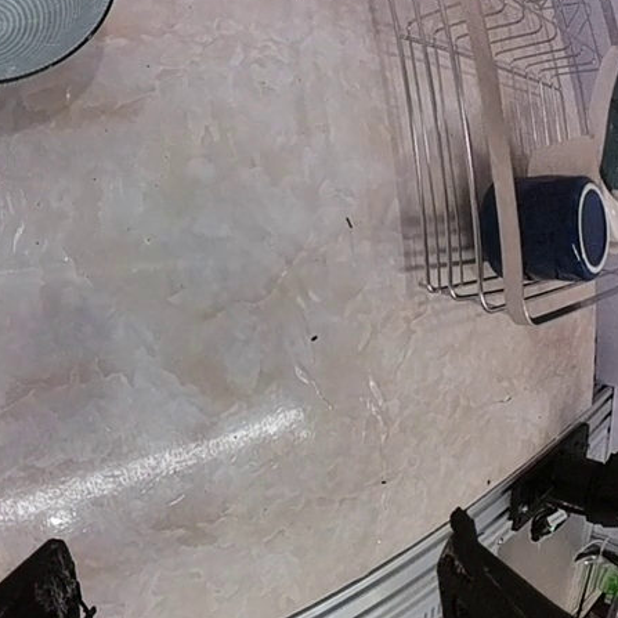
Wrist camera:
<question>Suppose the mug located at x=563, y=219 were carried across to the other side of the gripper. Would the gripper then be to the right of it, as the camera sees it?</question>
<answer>Yes.</answer>
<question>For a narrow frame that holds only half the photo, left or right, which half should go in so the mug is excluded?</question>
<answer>Left.</answer>
